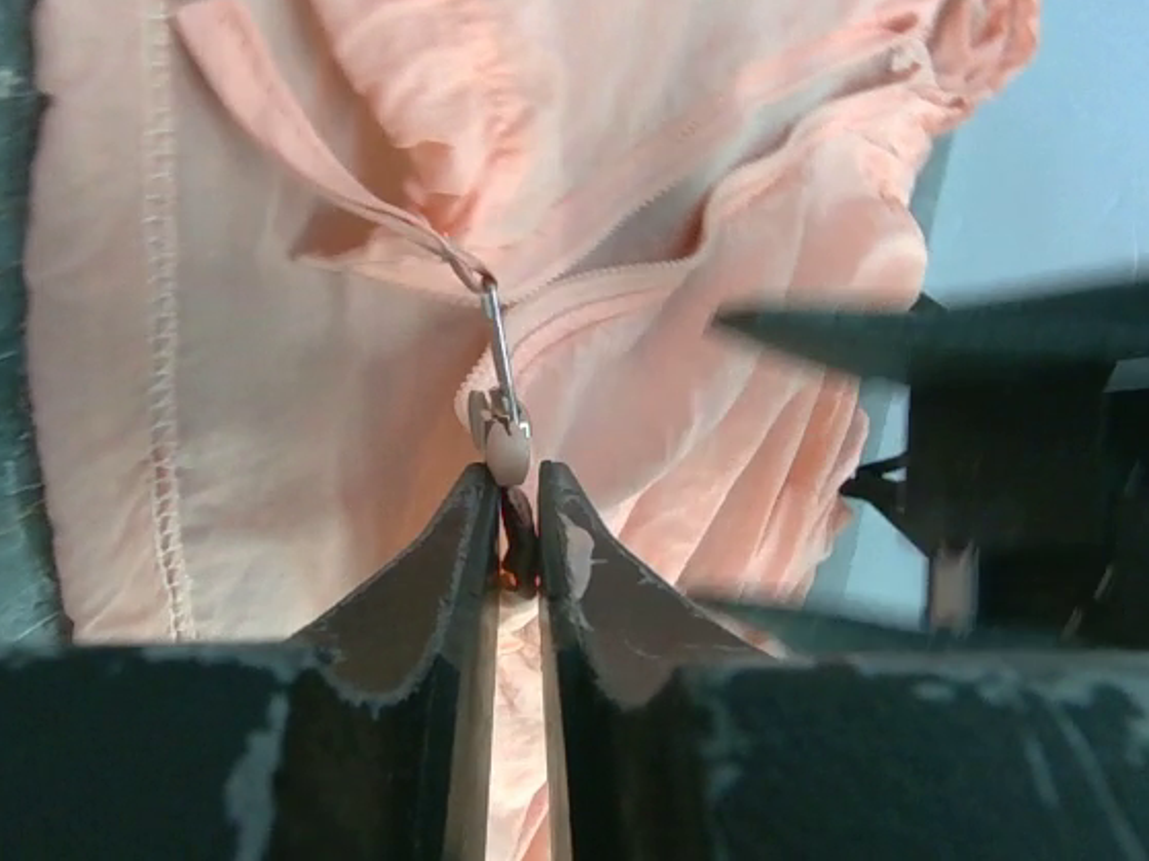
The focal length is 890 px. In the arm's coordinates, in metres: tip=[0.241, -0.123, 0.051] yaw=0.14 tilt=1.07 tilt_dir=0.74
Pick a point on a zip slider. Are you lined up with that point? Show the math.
Zip slider: at (510, 448)
Spot straight below the gripper: (326, 423)
Offset right in the image ~ -0.004 m
Offset up in the image ~ 0.008 m (as if seen from straight overhead; perspective puts the point's pixel below the landing spot)
Image right, in the arm's axes = (cos(yaw), sin(yaw)) = (cos(0.14), sin(0.14)) = (0.990, 0.140)
Image up, in the arm's axes = (-sin(yaw), cos(yaw)) = (-0.140, 0.990)
Move = offset right * image right + offset up * image up = -0.004 * (0.990, 0.140) + 0.008 * (-0.140, 0.990) = (-0.005, 0.007) m
Goal = tip + move = (0.241, -0.123) + (-0.005, 0.007) = (0.236, -0.116) m
Distance to move = sqrt((-0.005)**2 + 0.007**2) = 0.009 m
Lined up (within 0.02 m)? 0.009 < 0.02, so yes
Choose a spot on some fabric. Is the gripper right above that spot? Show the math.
Fabric: at (607, 81)
Spot straight below the gripper: (326, 423)
Offset right in the image ~ 0.108 m
Offset up in the image ~ 0.057 m
Image right, in the arm's axes = (cos(yaw), sin(yaw)) = (cos(0.14), sin(0.14)) = (0.990, 0.140)
Image up, in the arm's axes = (-sin(yaw), cos(yaw)) = (-0.140, 0.990)
Move = offset right * image right + offset up * image up = 0.108 * (0.990, 0.140) + 0.057 * (-0.140, 0.990) = (0.099, 0.072) m
Goal = tip + move = (0.241, -0.123) + (0.099, 0.072) = (0.340, -0.051) m
Distance to move = sqrt(0.099**2 + 0.072**2) = 0.122 m
Lined up (within 0.02 m)? 0.122 >= 0.02, so no
